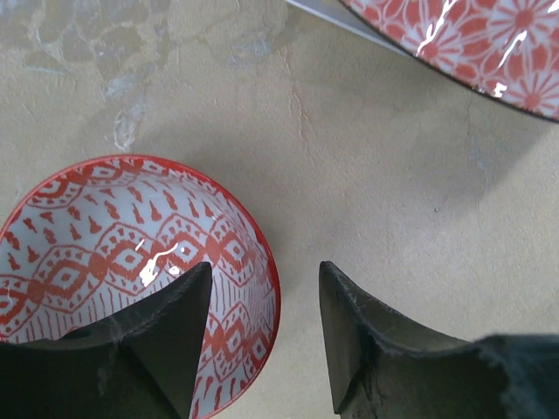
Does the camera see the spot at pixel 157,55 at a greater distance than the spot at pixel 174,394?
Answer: Yep.
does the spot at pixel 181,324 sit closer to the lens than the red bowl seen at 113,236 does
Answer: Yep.
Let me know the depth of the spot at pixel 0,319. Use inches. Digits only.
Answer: 5.4
